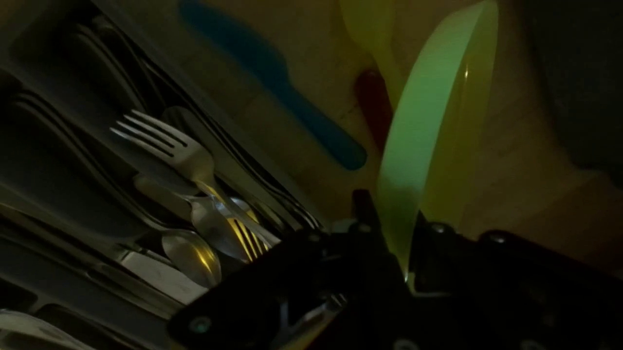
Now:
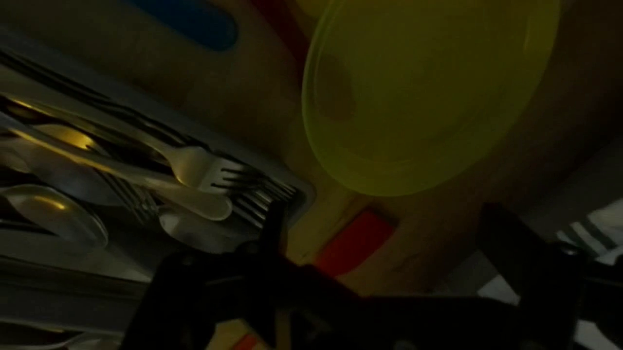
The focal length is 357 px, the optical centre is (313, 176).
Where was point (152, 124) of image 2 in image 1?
[302, 212]
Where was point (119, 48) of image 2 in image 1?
[288, 156]
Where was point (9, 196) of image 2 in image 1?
[166, 236]
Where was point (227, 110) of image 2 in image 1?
[335, 205]
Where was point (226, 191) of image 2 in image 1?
hidden
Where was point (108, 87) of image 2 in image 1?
[293, 187]
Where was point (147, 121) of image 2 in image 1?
[299, 210]
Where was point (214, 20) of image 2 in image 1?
[354, 151]
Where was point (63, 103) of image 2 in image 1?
[253, 188]
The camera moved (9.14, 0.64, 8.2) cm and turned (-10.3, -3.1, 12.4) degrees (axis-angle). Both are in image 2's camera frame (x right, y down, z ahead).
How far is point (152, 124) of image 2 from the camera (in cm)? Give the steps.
Match in image 1: (302, 212)
Lens distortion: small
With the camera's turn undone = (302, 212) rotated by (10.3, 3.1, -12.4) degrees = (322, 148)
Disparity in x = 322 - 152 = 170 px
Pixels from centre = 322 - 313 = 9 px
Depth = (focal length · move right - pixels from centre · move ahead) / disparity = (357 · 9.14 - 9 · 8.2) / 170 = (3262.98 - 73.8) / 170 = 3189.18 / 170 = 18.8 cm
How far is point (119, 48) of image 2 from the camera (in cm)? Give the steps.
Match in image 1: (288, 156)
Lens distortion: small
With the camera's turn undone = (288, 156) rotated by (10.3, 3.1, -12.4) degrees = (296, 95)
Disparity in x = 296 - 119 = 177 px
Pixels from centre = 296 - 313 = -17 px
Depth = (focal length · move right - pixels from centre · move ahead) / disparity = (357 · 9.14 - (-17) · 8.2) / 177 = (3262.98 - (-139.4)) / 177 = 3402.38 / 177 = 19.2 cm
